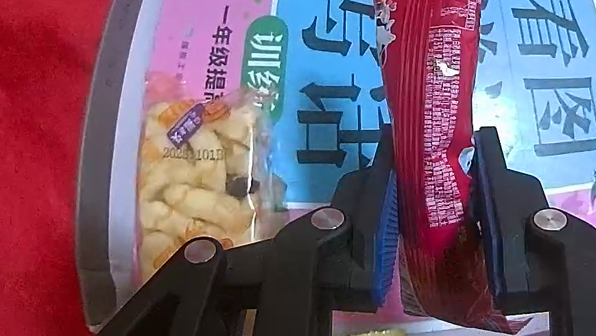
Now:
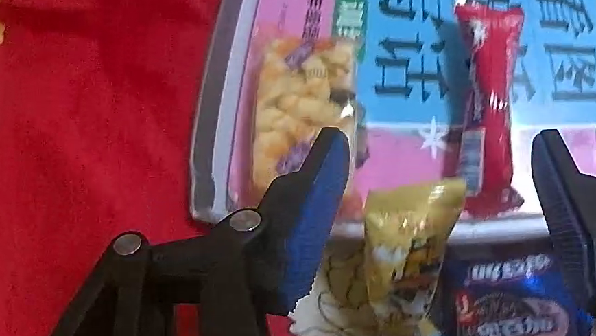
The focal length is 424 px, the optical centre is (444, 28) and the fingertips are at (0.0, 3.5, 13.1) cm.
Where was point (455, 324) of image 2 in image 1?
out of view
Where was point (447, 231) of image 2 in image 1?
out of view
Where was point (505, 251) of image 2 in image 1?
out of view
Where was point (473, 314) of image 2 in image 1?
out of view
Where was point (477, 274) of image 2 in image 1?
out of view
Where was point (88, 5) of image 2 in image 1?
out of view
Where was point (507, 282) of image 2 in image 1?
out of view
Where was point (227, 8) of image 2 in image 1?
[108, 52]
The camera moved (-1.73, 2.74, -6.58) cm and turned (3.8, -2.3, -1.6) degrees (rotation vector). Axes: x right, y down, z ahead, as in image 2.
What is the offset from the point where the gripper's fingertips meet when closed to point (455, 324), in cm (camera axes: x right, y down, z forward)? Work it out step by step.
Match in image 1: out of view, so can't triangulate
Depth ~ 15.7 cm
Right of the camera ~ 0.5 cm
Down from the camera ~ 13.3 cm
From the fingertips = (right, down, depth) - fingertips = (0.5, 13.3, 15.7) - (0.0, 3.5, 13.1) = (0.5, 9.8, 2.6) cm
Between the fingers? no
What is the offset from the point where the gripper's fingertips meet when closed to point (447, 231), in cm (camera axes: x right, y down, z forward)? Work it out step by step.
Match in image 1: out of view, so can't triangulate
Depth ~ 14.1 cm
Right of the camera ~ 0.1 cm
Down from the camera ~ 7.3 cm
From the fingertips = (right, down, depth) - fingertips = (0.1, 7.3, 14.1) - (0.0, 3.5, 13.1) = (0.1, 3.8, 1.0) cm
Between the fingers? no
